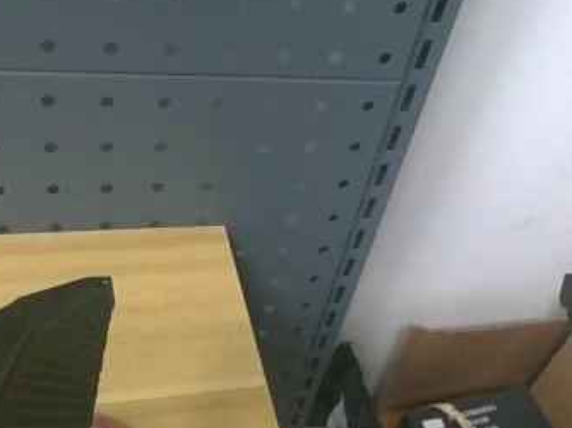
Prompt: How much distance lies between the spot at pixel [5, 153] and the spot at pixel [528, 86], point to point, in inches?
Response: 15.2 inches

Prompt: Tell me the distance between the camera and the spot at pixel [74, 81]. (Unit: inches)
Response: 10.9 inches

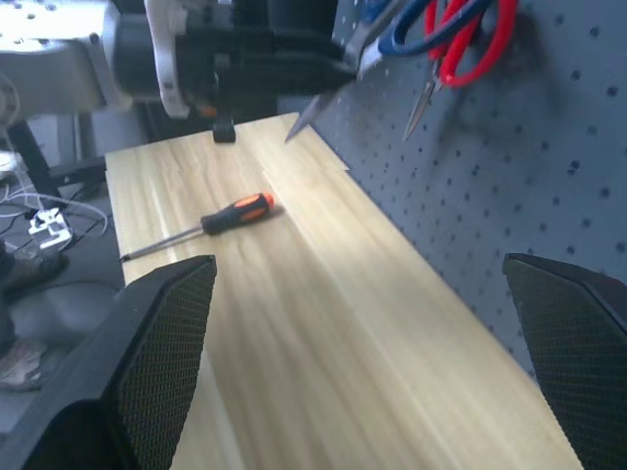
Prompt: How much distance lies between the slim screwdriver at [206, 222] and the spot at pixel [369, 169], point to point, in inches?
Response: 7.5 inches

Prompt: Tell me the distance between the camera and the slim screwdriver at [206, 222]. (Unit: inches)
Response: 18.5 inches

